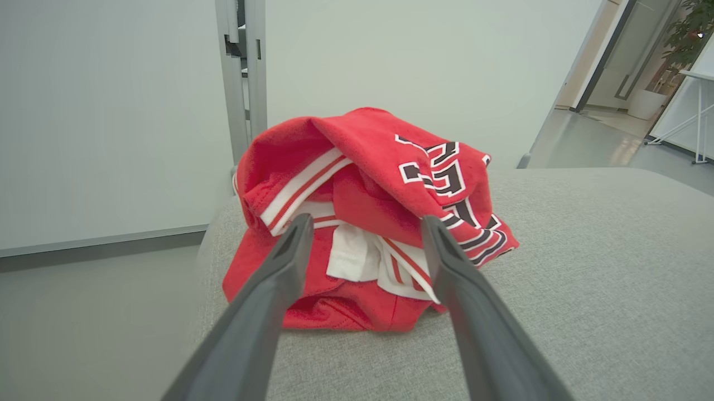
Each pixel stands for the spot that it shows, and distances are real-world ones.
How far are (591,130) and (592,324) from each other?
3.316m

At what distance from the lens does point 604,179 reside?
20.70 inches

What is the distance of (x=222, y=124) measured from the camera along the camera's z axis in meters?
0.574

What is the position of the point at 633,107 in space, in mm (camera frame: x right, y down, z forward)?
(3595, -1212, 3375)

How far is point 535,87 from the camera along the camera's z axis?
833 millimetres

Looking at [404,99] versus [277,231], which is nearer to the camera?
[277,231]

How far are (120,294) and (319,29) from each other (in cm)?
69.5

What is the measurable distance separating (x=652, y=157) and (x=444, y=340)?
3.212 m

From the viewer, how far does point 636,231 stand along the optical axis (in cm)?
37.1

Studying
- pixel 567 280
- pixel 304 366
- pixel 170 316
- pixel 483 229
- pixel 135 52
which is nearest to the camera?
pixel 483 229

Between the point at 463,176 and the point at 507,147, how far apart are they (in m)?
0.923

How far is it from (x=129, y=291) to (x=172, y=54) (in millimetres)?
496

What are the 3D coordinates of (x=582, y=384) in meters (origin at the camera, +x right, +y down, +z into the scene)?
(0.161, 0.132, 0.186)

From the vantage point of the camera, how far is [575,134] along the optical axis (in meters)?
2.435

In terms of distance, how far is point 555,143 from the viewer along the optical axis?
6.905 ft

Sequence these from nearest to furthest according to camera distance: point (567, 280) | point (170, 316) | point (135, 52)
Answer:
point (567, 280)
point (135, 52)
point (170, 316)

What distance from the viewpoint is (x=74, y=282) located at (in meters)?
0.567

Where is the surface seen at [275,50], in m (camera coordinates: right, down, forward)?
(-0.161, -0.297, 0.534)

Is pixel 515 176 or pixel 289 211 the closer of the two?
pixel 289 211

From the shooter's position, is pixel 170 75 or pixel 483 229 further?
pixel 170 75

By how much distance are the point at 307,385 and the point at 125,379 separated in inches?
19.02

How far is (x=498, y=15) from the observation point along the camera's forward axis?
2.152 ft

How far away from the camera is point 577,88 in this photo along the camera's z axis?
2990mm
